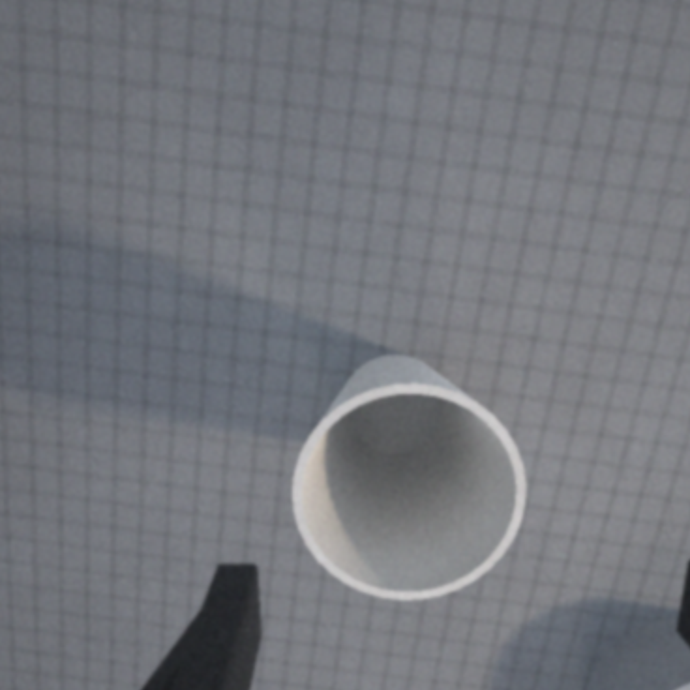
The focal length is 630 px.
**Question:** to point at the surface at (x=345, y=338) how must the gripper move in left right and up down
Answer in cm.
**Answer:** left: 1.8, then up: 0.2

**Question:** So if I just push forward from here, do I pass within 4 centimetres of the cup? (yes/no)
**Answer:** No

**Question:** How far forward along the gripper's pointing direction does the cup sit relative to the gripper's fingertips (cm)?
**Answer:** 18.5

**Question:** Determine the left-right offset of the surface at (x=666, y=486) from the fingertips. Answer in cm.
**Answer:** right: 14.5

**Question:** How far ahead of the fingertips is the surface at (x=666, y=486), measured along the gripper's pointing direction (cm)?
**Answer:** 21.8

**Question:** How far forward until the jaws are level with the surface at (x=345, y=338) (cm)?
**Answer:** 22.4

